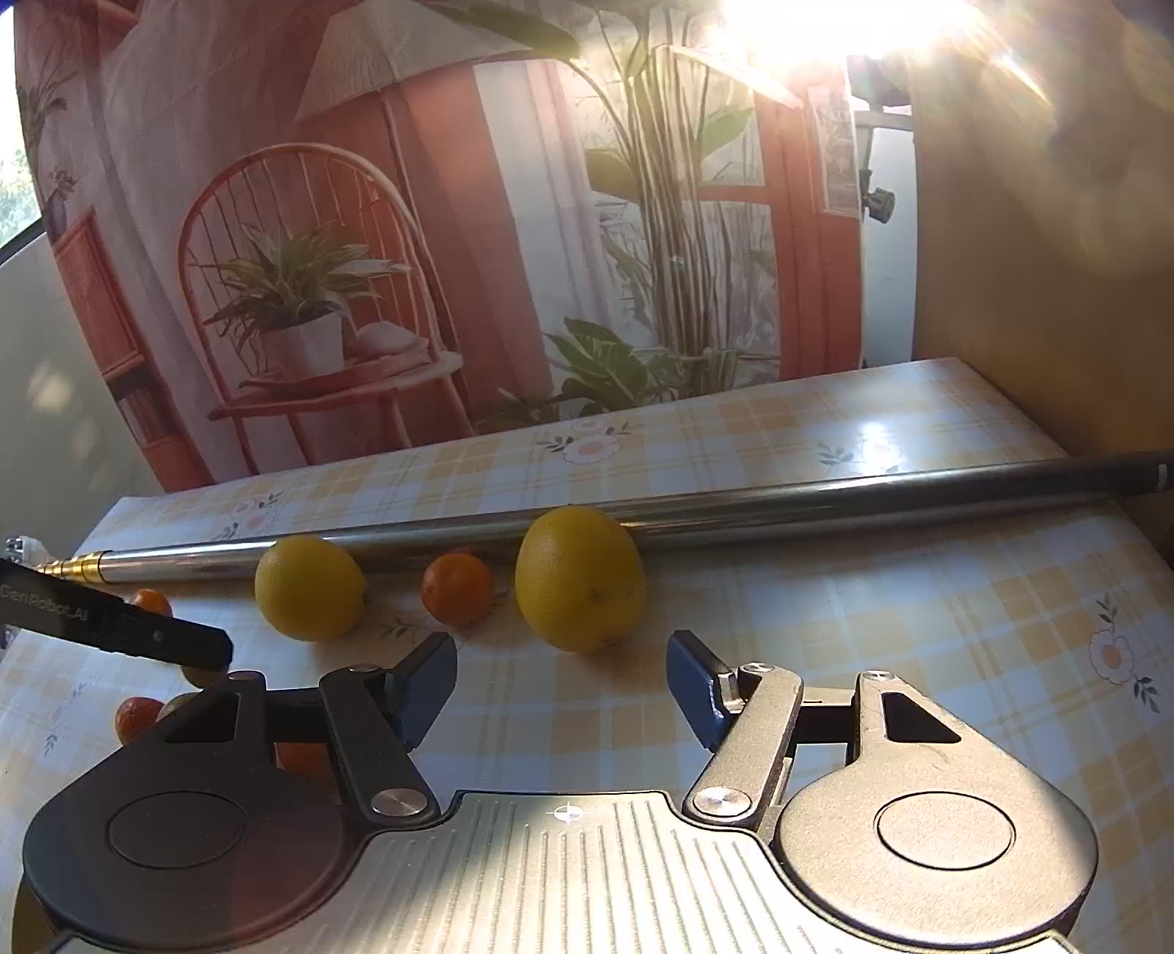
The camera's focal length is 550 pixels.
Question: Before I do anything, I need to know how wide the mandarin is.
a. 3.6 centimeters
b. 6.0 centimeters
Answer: a

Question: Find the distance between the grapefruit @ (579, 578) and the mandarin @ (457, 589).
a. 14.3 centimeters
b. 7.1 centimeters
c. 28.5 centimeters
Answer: b

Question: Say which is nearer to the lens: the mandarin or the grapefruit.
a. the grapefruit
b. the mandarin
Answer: a

